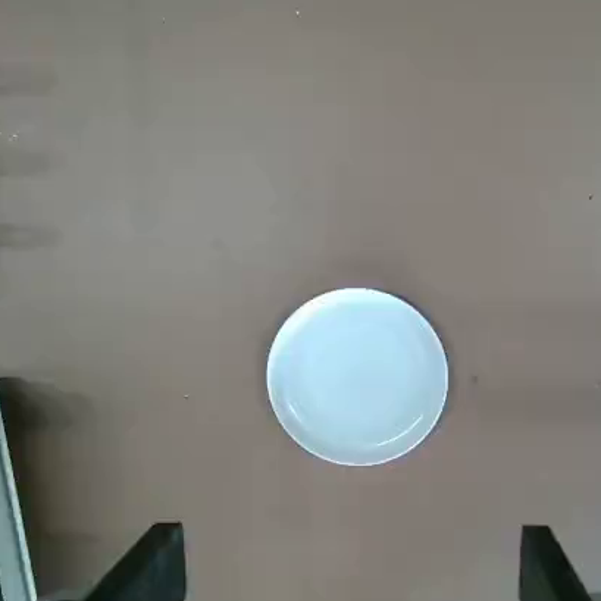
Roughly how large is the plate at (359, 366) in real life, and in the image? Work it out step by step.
Actual size ≈ 18.4 cm
Edges: (268, 376), (447, 376)
Apparent size = 447 - 268 = 179 px
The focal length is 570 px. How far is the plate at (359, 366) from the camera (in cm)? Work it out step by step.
Distance from the camera = focal length · actual size / apparent size = 570 · 18.4 / 179 = 58.6 cm
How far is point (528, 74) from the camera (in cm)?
54.8
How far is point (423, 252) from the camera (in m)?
0.58
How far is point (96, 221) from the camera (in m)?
0.58
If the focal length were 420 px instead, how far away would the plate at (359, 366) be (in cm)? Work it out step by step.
Distance from the camera = focal length · actual size / apparent size = 420 · 18.4 / 179 = 43.2 cm
